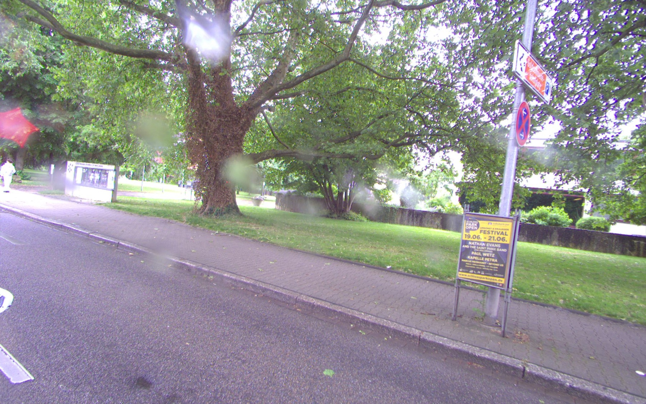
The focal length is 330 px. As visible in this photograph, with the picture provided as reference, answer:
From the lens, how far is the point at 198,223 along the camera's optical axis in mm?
11593

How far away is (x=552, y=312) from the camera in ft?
18.7

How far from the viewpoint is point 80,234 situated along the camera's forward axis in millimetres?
8981

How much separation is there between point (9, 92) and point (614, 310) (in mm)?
38458

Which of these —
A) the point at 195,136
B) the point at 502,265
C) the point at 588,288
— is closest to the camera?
the point at 502,265

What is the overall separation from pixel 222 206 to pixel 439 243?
9192 millimetres

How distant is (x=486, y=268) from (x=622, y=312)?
3.38m

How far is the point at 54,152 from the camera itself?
28166 mm

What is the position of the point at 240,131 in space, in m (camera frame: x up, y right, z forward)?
(3.12, -3.43, 13.58)

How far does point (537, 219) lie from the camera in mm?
22844

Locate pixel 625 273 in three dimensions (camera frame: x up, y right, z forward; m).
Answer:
(-1.98, 9.98, 10.99)

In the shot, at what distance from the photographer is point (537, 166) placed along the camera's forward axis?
47.1 feet

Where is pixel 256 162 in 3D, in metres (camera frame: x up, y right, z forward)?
(1.94, -2.85, 13.85)

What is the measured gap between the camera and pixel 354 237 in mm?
12823

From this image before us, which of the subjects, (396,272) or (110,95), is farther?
(110,95)

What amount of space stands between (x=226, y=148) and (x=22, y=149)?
25.6m

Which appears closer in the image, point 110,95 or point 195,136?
point 195,136

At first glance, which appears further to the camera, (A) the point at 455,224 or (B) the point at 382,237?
(A) the point at 455,224

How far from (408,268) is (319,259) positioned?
7.07ft

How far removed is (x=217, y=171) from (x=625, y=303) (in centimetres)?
1260

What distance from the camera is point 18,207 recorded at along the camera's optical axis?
12.3 m

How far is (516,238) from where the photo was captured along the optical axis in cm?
426

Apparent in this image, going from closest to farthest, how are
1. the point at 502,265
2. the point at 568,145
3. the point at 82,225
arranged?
the point at 502,265, the point at 568,145, the point at 82,225
